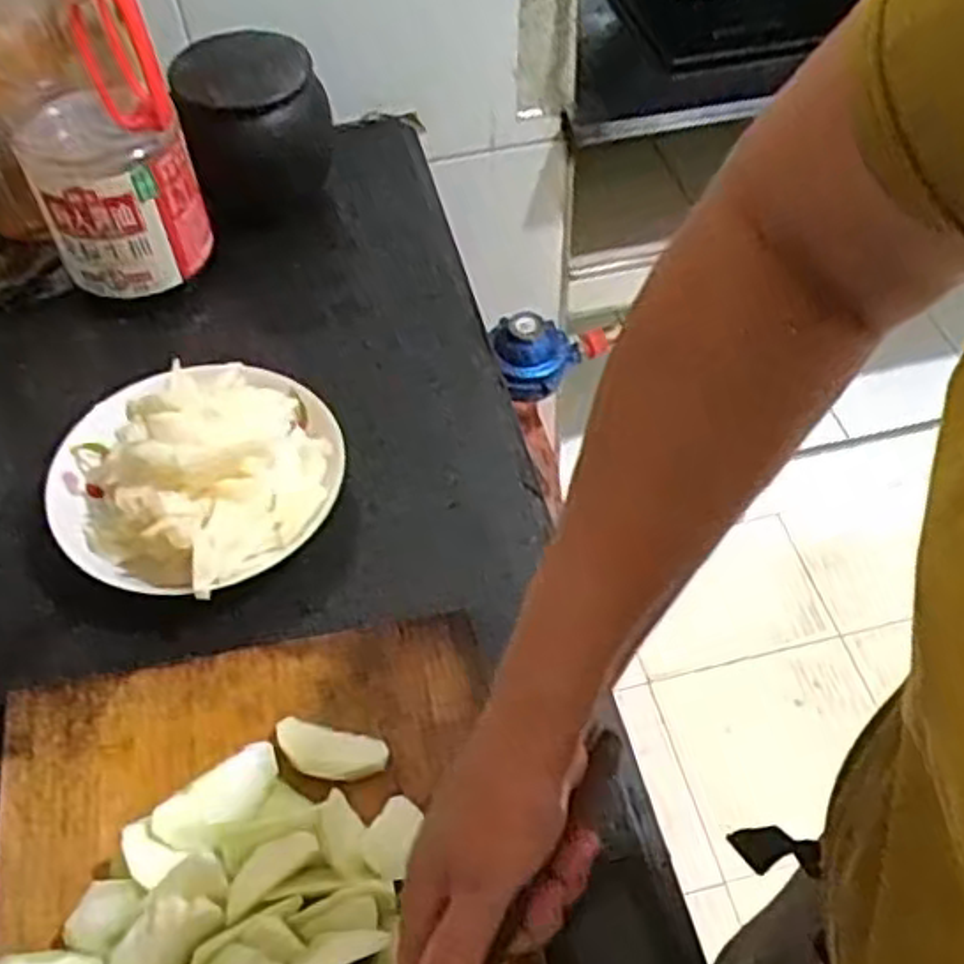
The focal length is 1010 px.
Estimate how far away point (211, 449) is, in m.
0.58
